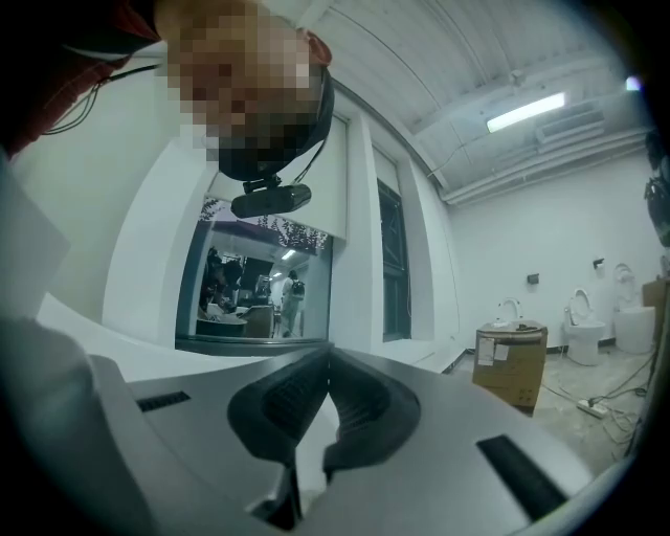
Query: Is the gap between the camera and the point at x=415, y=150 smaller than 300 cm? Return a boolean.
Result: True
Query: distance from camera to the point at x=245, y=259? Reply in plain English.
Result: The distance between the lens and the point at x=245, y=259 is 90 cm.
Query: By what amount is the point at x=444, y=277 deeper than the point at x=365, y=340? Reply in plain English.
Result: The point at x=444, y=277 sits deeper in the scene than the point at x=365, y=340, by 75 cm.
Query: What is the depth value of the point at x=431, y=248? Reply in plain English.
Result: The z-distance from the camera to the point at x=431, y=248 is 136 cm.
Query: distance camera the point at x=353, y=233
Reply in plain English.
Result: From the viewpoint of this photo, the point at x=353, y=233 is 93 cm away.
